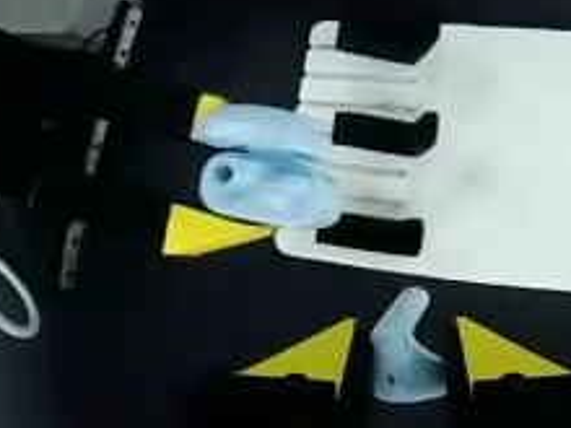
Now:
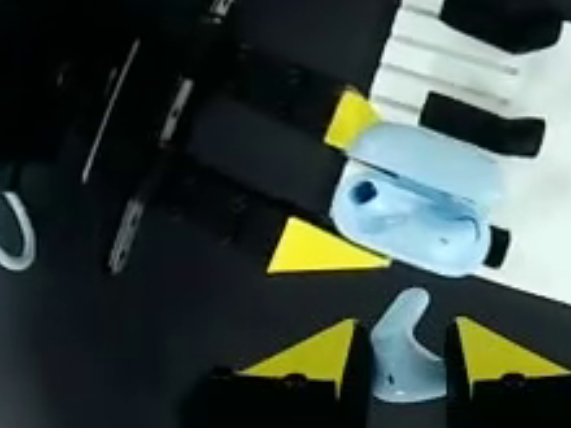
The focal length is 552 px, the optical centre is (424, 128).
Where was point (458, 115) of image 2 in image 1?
[363, 128]
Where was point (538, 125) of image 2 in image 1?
[432, 119]
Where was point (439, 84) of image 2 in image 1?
[351, 106]
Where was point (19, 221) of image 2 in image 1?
[20, 295]
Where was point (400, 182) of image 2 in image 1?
[250, 156]
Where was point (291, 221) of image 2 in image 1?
[177, 205]
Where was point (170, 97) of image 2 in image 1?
[88, 130]
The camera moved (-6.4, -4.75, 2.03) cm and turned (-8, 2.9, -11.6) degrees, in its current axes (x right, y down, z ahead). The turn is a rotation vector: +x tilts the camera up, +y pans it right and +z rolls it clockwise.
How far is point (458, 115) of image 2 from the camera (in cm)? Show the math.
In image 1: (363, 128)
Lens distortion: small
With the camera's turn undone = (363, 128) rotated by (8, -2.9, 11.6) degrees = (343, 35)
Shift in x = 343 - 458 = -115 px
Pixels from centre = 343 - 424 = -81 px
Depth = (focal length * move right - pixels from centre * move ahead) / shift = (552 * (-6.4) - (-81) * 2.03) / (-115) = (-3532.8 - (-164.43)) / (-115) = -3368.37 / (-115) = 29.3 cm
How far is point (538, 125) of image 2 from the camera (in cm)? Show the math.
In image 1: (432, 119)
Lens distortion: small
With the camera's turn undone = (432, 119) rotated by (8, -2.9, 11.6) degrees = (414, 41)
Shift in x = 414 - 538 = -124 px
Pixels from centre = 414 - 424 = -10 px
Depth = (focal length * move right - pixels from centre * move ahead) / shift = (552 * (-6.4) - (-10) * 2.03) / (-124) = (-3532.8 - (-20.3)) / (-124) = -3512.5 / (-124) = 28.3 cm
